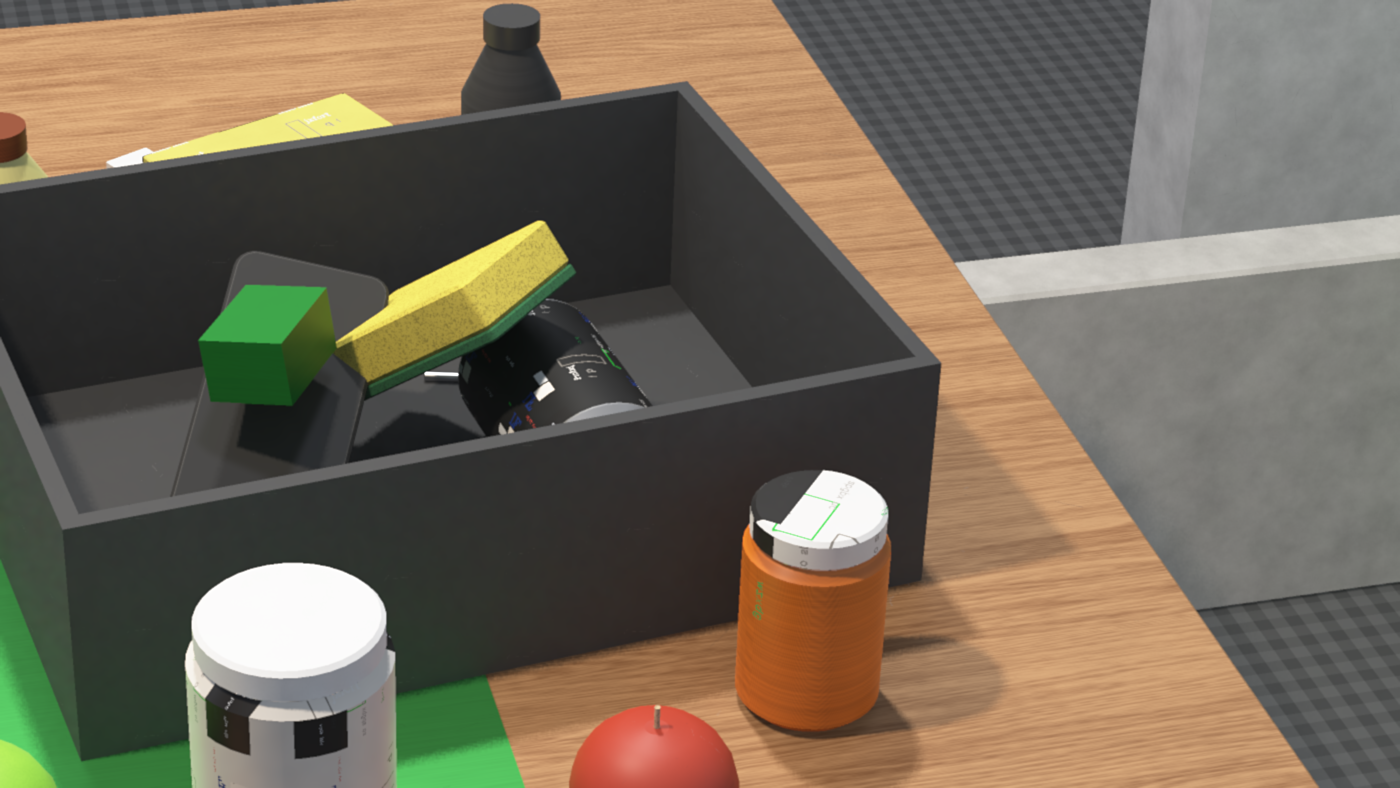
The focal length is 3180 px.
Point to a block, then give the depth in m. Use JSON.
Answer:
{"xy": [268, 344], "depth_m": 1.446}

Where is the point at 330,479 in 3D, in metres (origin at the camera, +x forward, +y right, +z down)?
(1.336, -0.155, 0.036)

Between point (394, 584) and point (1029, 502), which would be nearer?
point (394, 584)

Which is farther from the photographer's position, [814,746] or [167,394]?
[167,394]

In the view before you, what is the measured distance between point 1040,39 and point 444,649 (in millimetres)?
2759

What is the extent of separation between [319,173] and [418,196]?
57 millimetres

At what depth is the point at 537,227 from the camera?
1506mm

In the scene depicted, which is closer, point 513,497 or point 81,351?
point 513,497

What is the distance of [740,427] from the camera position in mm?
1409

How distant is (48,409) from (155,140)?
0.300 meters

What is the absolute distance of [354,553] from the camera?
1361 millimetres

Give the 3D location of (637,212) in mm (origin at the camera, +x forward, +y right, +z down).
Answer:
(1688, -33, -96)

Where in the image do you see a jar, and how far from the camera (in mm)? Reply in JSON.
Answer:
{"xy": [291, 682], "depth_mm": 1208}

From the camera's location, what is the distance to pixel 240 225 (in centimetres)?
159.7

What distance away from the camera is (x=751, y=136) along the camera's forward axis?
1881 mm

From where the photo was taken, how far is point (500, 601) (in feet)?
4.612

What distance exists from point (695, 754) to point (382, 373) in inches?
12.27

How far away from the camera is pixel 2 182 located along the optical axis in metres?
1.561

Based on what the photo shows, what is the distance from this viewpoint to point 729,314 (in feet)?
5.400
